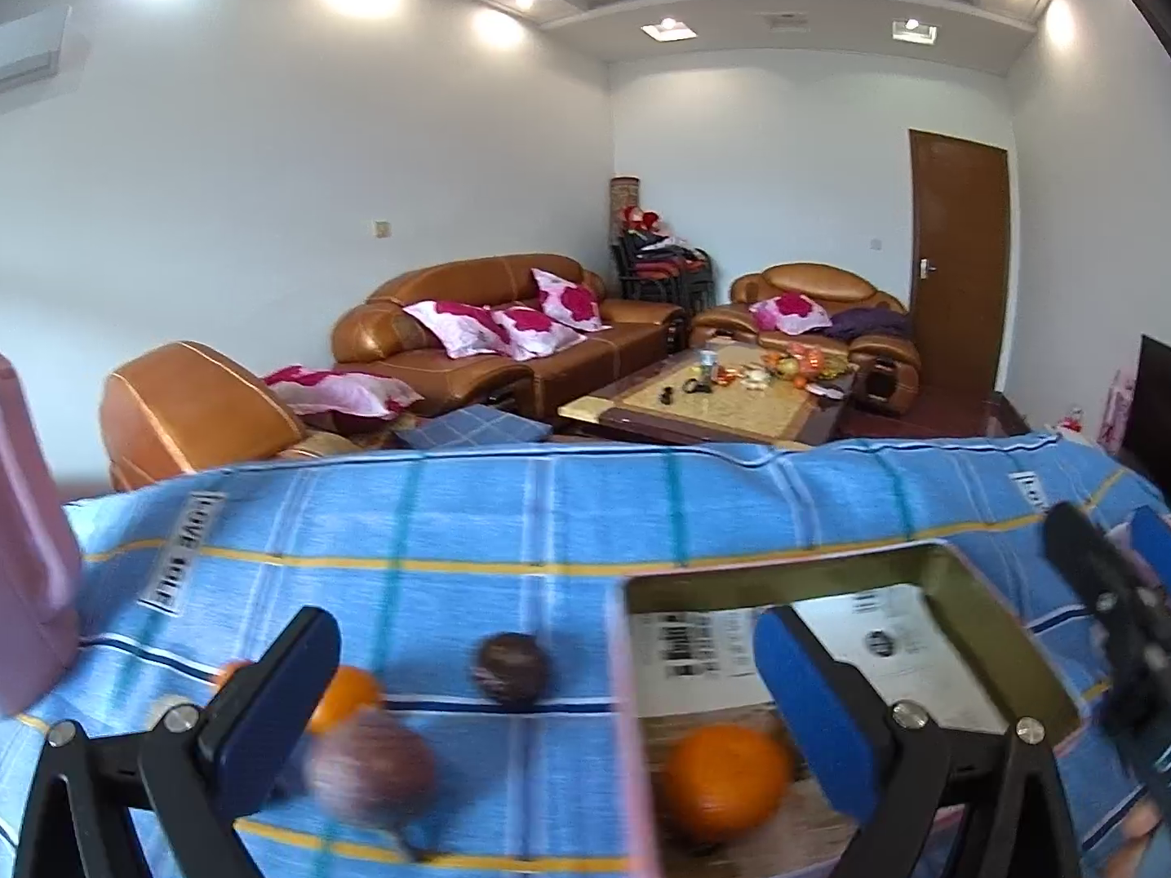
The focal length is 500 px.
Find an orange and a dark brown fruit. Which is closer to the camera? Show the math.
Orange: pixel (725, 777), depth ~ 13.5 cm
Dark brown fruit: pixel (512, 670), depth ~ 20.9 cm
Compare the depths: 13.5 < 20.9
Closer: orange
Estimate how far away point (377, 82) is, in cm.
200.9
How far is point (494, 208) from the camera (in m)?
2.946
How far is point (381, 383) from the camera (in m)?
1.435
